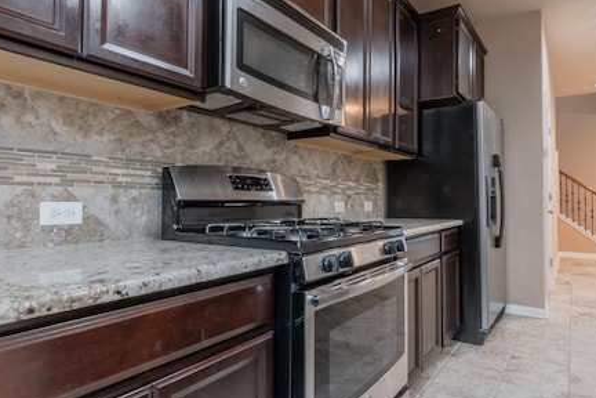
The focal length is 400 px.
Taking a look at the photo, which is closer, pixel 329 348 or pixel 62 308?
pixel 62 308

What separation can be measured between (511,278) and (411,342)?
1.92 meters

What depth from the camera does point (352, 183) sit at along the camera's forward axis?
9.60ft

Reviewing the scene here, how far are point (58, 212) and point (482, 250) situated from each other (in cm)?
257

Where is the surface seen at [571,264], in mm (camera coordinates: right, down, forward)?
(4426, 1060, 6021)

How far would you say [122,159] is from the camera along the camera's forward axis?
158 cm

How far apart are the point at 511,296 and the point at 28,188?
11.9 ft

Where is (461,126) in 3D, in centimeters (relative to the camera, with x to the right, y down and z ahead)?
(123, -54, 287)

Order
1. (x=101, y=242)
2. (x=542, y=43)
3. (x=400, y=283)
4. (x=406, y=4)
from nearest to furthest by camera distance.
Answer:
(x=101, y=242), (x=400, y=283), (x=406, y=4), (x=542, y=43)

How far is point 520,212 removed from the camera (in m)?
3.44

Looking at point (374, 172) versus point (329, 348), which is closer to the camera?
point (329, 348)

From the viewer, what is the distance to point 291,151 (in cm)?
236

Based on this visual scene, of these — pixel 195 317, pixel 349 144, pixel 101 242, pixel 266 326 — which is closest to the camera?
pixel 195 317

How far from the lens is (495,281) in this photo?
310 cm

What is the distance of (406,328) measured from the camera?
74.2 inches

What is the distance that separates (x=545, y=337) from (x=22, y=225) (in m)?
3.28

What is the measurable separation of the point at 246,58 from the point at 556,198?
247 inches

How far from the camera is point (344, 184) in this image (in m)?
2.82

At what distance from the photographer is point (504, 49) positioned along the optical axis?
356 centimetres

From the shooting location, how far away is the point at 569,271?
216 inches

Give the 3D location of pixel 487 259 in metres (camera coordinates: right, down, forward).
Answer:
(1.41, 0.45, 2.84)

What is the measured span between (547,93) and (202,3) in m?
3.97

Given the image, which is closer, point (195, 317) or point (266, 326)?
point (195, 317)
